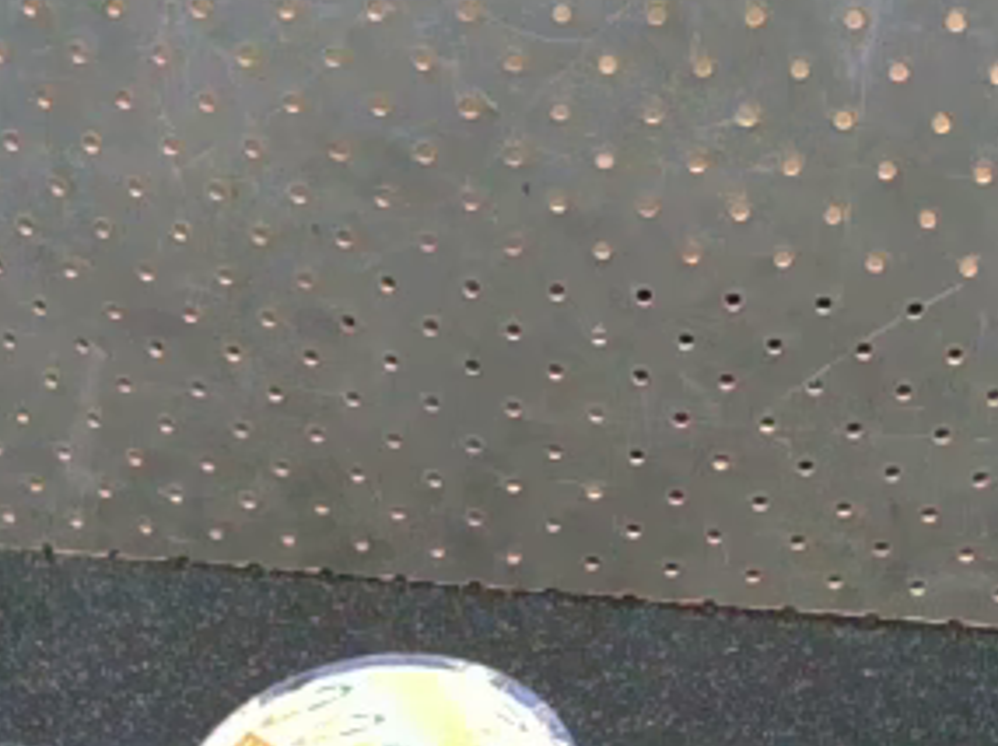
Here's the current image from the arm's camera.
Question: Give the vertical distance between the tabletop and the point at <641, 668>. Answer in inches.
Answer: 0.0 inches

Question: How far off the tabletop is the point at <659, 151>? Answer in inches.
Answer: 5.7 inches

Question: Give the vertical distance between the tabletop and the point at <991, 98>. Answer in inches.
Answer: 6.3 inches

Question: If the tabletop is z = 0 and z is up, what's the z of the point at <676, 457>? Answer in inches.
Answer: 2.1 inches

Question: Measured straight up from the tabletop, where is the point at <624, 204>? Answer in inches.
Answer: 5.1 inches

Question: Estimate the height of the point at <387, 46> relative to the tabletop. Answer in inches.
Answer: 6.7 inches

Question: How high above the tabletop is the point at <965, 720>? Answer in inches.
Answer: 0.0 inches

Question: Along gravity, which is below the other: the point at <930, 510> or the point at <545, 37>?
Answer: The point at <930, 510>

